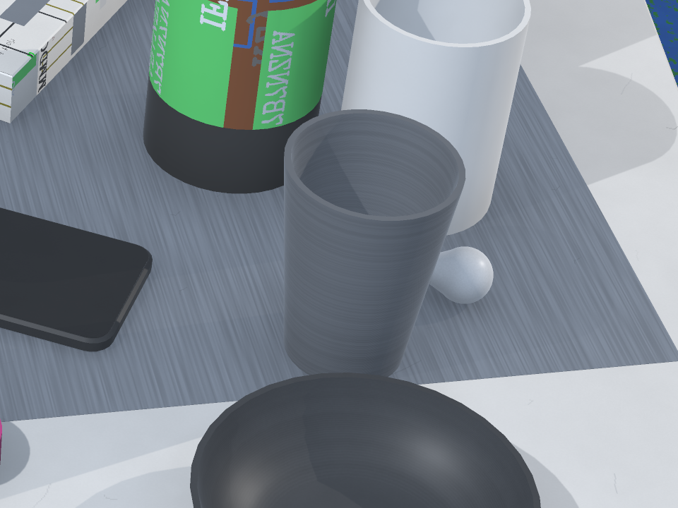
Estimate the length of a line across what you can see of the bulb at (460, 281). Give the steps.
True size: about 2.7 cm
Edge pixels: (454, 301), (473, 247)
Size in the image = sqrt((473 - 454)^2 + (301 - 247)^2) = 57 px
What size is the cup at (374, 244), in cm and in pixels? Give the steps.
True size: about 12.1 cm
Edge pixels: (374, 110), (374, 374)
Size in the image = 374 - 110 = 264 px
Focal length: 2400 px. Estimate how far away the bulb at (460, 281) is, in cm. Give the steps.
Depth = focal length * true size / size in the image = 2400 * 2.7 / 57 = 113.7 cm
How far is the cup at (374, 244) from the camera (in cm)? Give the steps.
Depth = focal length * true size / size in the image = 2400 * 12.1 / 264 = 110.0 cm
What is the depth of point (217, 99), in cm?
116.3
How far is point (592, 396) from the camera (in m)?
1.115
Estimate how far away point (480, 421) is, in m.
1.039
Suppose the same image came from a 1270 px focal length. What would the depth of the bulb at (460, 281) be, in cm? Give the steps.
Depth = focal length * true size / size in the image = 1270 * 2.7 / 57 = 60.2 cm
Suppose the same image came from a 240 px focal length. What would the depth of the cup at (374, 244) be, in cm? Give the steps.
Depth = focal length * true size / size in the image = 240 * 12.1 / 264 = 11.0 cm
